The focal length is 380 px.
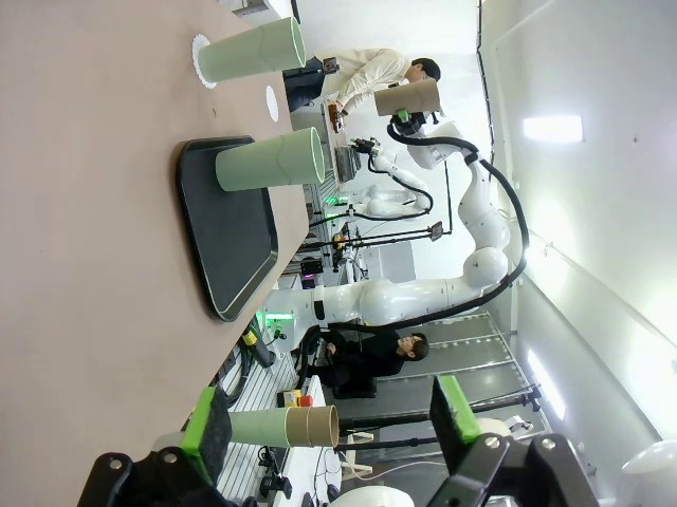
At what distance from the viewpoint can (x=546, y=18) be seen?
2.358 metres

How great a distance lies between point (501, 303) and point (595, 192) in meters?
2.358

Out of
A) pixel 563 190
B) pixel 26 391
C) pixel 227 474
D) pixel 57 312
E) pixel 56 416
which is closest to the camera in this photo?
pixel 26 391

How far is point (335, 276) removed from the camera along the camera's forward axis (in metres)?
2.706

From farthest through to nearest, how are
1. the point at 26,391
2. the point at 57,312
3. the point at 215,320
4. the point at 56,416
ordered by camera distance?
the point at 215,320 → the point at 57,312 → the point at 56,416 → the point at 26,391

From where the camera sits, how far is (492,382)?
3.664 metres

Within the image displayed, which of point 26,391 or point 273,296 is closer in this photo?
point 26,391

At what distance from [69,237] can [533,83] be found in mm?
3645

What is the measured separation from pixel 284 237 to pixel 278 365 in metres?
0.463

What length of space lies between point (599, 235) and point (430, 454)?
2.300 m

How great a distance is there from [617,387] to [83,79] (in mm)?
3295

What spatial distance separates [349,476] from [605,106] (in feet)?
10.570

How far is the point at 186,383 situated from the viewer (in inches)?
16.36

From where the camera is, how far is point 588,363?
2.670 meters

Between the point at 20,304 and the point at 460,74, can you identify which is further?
the point at 460,74

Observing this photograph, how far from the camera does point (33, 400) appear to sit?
0.200 m

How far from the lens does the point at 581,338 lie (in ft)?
9.145

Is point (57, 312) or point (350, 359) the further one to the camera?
point (350, 359)

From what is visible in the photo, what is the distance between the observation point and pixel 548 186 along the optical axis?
10.043 feet

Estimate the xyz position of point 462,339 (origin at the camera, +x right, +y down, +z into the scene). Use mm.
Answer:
(1520, 984, 4354)

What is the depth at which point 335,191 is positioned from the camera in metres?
2.821

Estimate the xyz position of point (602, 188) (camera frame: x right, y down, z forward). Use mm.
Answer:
(1926, -498, 2271)

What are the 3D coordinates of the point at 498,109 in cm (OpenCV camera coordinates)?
(169.6, -154.2, 354.4)
